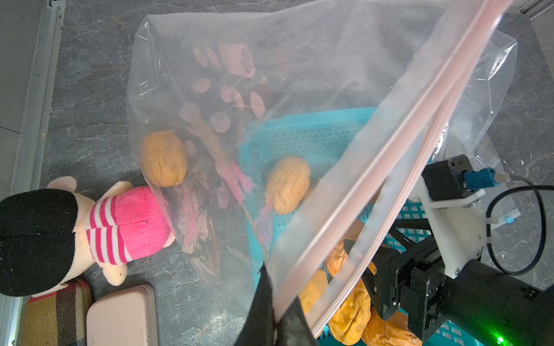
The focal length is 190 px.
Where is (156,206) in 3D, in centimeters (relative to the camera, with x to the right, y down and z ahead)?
(-16.5, 5.2, 26.6)

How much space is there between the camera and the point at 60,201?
23.3 cm

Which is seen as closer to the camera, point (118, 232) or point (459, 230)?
point (459, 230)

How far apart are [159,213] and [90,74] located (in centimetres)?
27.3

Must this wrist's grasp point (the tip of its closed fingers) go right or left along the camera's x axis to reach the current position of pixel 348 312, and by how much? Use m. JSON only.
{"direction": "right", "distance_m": 0.098}

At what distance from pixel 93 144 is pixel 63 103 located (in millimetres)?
84

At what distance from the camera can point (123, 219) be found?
240mm

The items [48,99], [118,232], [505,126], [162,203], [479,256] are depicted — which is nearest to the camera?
[479,256]

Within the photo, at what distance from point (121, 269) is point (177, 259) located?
2.68 inches

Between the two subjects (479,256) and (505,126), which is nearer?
(479,256)

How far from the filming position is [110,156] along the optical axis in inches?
12.28

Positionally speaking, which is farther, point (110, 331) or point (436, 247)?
point (110, 331)

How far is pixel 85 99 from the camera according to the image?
1.067 feet

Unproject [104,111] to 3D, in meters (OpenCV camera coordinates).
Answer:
(-0.289, -0.084, 0.325)

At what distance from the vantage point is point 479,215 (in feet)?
0.56

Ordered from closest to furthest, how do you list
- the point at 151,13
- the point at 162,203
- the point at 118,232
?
the point at 118,232, the point at 162,203, the point at 151,13

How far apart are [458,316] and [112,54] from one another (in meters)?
0.57

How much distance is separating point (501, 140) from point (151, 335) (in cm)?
74.8

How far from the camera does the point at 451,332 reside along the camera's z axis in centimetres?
25.1

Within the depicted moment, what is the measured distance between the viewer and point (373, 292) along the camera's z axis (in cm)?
19.9

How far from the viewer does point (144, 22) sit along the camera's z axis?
0.36 meters

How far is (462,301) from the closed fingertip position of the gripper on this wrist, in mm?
167

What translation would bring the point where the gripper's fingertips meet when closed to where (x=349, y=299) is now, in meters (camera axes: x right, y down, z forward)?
(0.103, 0.126, 0.177)

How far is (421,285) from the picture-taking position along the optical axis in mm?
163

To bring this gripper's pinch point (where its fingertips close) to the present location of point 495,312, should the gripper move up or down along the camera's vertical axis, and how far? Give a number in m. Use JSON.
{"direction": "down", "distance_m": 0.048}

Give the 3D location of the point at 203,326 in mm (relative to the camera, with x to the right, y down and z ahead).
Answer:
(-107, 223, 285)

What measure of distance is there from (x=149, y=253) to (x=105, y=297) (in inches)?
3.10
